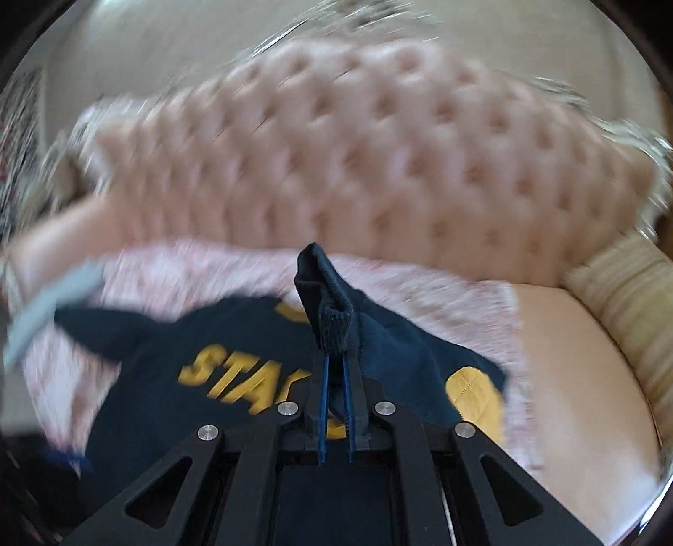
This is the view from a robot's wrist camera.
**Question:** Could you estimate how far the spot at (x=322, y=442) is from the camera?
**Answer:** 6.6 centimetres, roughly.

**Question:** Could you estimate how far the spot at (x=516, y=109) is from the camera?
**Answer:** 36.5 centimetres, roughly.

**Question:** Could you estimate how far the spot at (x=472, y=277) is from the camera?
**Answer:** 57.6 centimetres, roughly.

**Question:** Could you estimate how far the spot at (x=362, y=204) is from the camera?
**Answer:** 55.6 centimetres, roughly.

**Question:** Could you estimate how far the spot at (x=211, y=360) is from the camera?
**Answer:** 28.2 centimetres, roughly.

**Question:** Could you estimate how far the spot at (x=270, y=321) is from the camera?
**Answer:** 35.0 centimetres, roughly.

